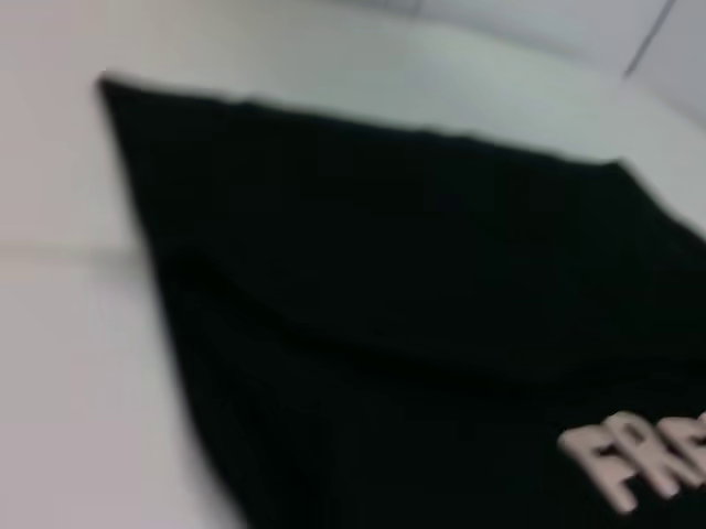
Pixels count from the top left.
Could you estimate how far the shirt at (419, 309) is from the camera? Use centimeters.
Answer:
38.6 centimeters
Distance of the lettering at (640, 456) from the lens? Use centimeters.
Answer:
35.2 centimeters
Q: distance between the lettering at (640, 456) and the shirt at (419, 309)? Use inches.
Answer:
5.4 inches
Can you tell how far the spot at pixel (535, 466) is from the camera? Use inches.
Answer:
12.5 inches
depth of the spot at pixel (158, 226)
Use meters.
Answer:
0.359 meters
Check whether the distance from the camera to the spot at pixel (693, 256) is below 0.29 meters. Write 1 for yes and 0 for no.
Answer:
0
